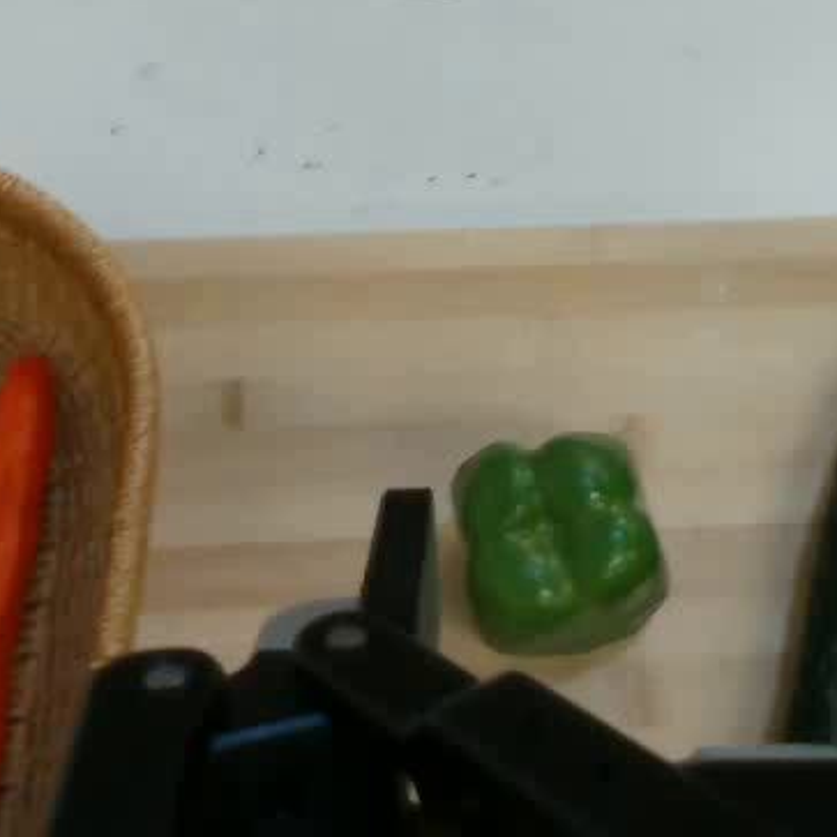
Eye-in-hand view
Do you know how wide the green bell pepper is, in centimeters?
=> 6cm
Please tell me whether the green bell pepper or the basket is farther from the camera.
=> the basket
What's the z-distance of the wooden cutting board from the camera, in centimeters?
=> 53cm
